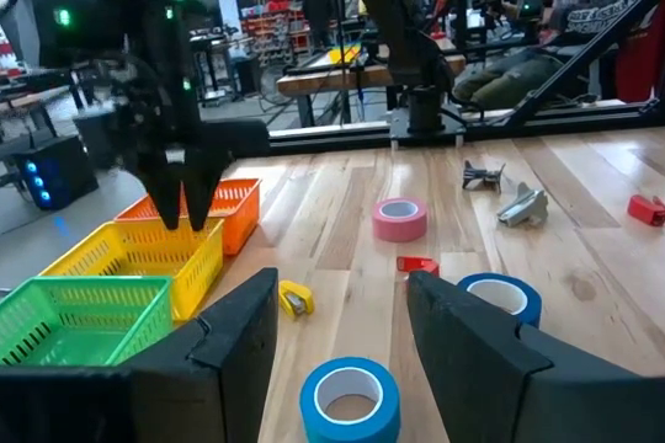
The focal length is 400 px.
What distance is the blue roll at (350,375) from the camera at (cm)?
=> 26.2 cm
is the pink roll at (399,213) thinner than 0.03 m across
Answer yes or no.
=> no
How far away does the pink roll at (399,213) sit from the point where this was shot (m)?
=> 0.464 m
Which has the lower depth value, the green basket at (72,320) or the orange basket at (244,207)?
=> the green basket
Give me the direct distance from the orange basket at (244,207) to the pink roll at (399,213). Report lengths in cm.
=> 18.2 cm
